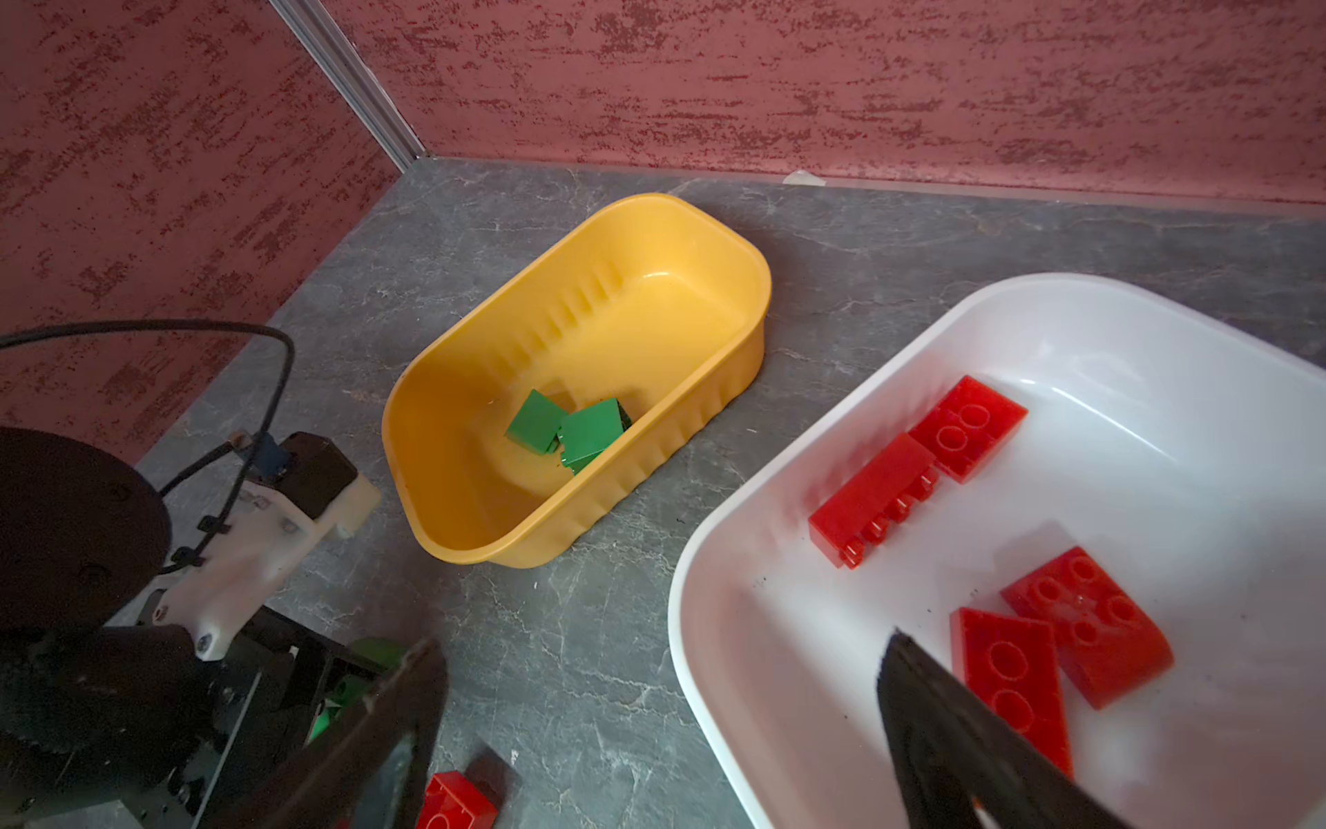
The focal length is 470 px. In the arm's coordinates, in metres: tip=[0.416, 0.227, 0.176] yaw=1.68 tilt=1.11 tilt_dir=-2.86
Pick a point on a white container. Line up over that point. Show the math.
White container: at (1162, 461)
Going straight down, the gripper lands at: (747, 711)
Gap right in the picture ≈ 0.197 m
Gap up in the picture ≈ 0.087 m
Picture right, in the arm's axes = (cos(yaw), sin(yaw)) = (cos(1.68), sin(1.68)) = (-0.109, 0.994)
Picture up, in the arm's axes = (-sin(yaw), cos(yaw)) = (-0.994, -0.109)
Move = gap right × picture right + gap up × picture up = 0.197 × (-0.109, 0.994) + 0.087 × (-0.994, -0.109) = (-0.108, 0.186) m
New position = tip + move = (0.416, 0.227) + (-0.108, 0.186) = (0.308, 0.413) m
Length of the move = √((-0.108)² + 0.186²) = 0.215 m
Lined up before the move (within 0.02 m)? 0.215 ≥ 0.02, so no
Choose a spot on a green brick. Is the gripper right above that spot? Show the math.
Green brick: at (536, 424)
Going straight down, the gripper lands at: (747, 711)
Gap right in the picture ≈ -0.123 m
Gap up in the picture ≈ 0.156 m
Picture right, in the arm's axes = (cos(yaw), sin(yaw)) = (cos(1.68), sin(1.68)) = (-0.109, 0.994)
Picture up, in the arm's axes = (-sin(yaw), cos(yaw)) = (-0.994, -0.109)
Move = gap right × picture right + gap up × picture up = -0.123 × (-0.109, 0.994) + 0.156 × (-0.994, -0.109) = (-0.142, -0.139) m
New position = tip + move = (0.416, 0.227) + (-0.142, -0.139) = (0.274, 0.088) m
Length of the move = √((-0.142)² + (-0.139)²) = 0.199 m
Lined up (within 0.02 m)? 0.199 ≥ 0.02, so no
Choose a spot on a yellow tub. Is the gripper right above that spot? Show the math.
Yellow tub: at (628, 318)
Going straight down, the gripper lands at: (747, 711)
Gap right in the picture ≈ -0.066 m
Gap up in the picture ≈ 0.248 m
Picture right, in the arm's axes = (cos(yaw), sin(yaw)) = (cos(1.68), sin(1.68)) = (-0.109, 0.994)
Picture up, in the arm's axes = (-sin(yaw), cos(yaw)) = (-0.994, -0.109)
Move = gap right × picture right + gap up × picture up = -0.066 × (-0.109, 0.994) + 0.248 × (-0.994, -0.109) = (-0.239, -0.093) m
New position = tip + move = (0.416, 0.227) + (-0.239, -0.093) = (0.177, 0.134) m
Length of the move = √((-0.239)² + (-0.093)²) = 0.256 m
Lined up (within 0.02 m)? 0.256 ≥ 0.02, so no
